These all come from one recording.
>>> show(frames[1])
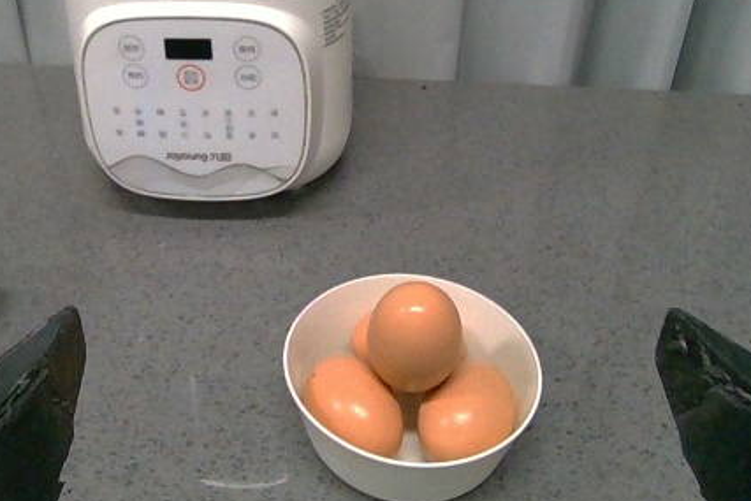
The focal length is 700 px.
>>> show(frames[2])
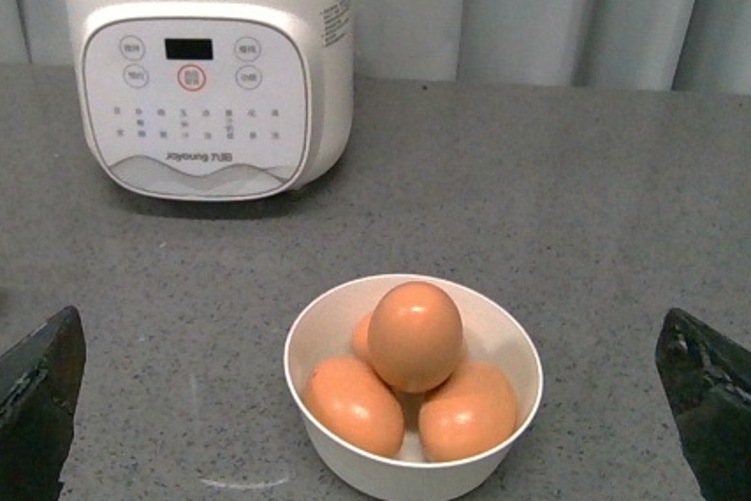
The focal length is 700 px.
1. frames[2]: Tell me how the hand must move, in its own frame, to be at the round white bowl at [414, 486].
right by 2 inches; down by 8 inches; forward by 4 inches
